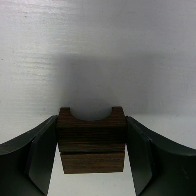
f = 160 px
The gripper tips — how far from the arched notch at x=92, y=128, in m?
0.018 meters, roughly.
